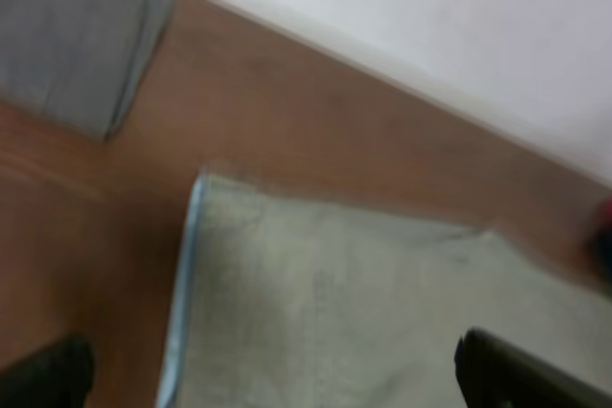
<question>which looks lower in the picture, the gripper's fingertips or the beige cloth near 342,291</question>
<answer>The gripper's fingertips.</answer>
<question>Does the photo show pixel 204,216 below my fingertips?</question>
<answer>No.</answer>
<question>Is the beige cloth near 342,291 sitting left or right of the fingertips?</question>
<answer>Right.</answer>
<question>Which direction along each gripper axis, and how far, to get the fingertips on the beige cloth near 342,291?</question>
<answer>0.062 m right, 0.152 m down and 0.222 m forward.</answer>
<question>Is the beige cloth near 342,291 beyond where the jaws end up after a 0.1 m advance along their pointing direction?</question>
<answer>Yes.</answer>
